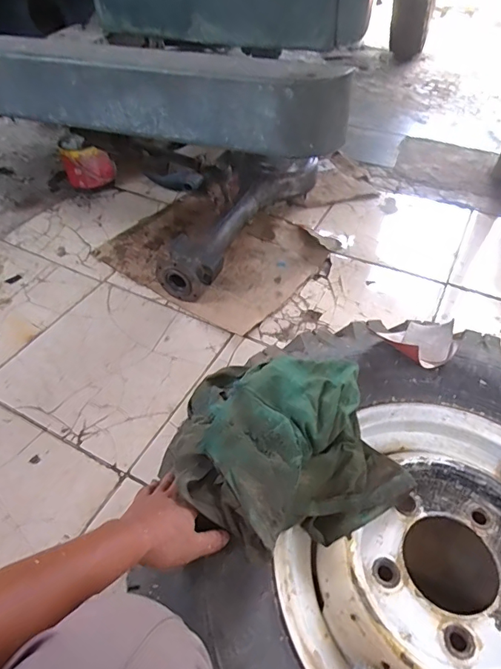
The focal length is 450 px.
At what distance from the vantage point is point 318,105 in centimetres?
56.3

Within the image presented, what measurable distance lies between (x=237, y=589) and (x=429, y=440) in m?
0.369

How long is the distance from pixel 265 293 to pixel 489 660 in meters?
0.810

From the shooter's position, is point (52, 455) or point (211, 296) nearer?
point (52, 455)

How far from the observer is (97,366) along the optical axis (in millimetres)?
984

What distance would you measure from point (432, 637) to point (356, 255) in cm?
94.2

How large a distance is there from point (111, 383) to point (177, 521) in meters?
0.516

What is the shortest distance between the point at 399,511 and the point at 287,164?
102.8 cm

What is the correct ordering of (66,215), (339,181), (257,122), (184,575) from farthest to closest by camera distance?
1. (339,181)
2. (66,215)
3. (257,122)
4. (184,575)

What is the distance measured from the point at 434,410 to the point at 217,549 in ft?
1.281

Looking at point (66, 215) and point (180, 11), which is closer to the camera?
point (180, 11)

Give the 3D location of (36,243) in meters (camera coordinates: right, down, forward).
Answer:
(-0.619, -0.264, 1.285)

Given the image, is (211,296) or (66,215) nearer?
(211,296)

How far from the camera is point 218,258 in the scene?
3.646 ft

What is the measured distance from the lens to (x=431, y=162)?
1608 millimetres

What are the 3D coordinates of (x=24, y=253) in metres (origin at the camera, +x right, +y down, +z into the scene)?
(-0.635, -0.229, 1.248)

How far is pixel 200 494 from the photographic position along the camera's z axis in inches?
21.18

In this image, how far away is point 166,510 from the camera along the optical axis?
50.4cm

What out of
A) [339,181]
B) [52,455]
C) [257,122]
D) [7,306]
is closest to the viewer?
[257,122]

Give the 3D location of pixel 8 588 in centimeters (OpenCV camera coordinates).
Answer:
(-17.8, 18.6, 33.5)

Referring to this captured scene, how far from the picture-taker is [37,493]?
0.796 meters

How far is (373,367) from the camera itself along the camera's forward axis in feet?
2.359

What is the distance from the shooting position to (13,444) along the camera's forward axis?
85.0 cm
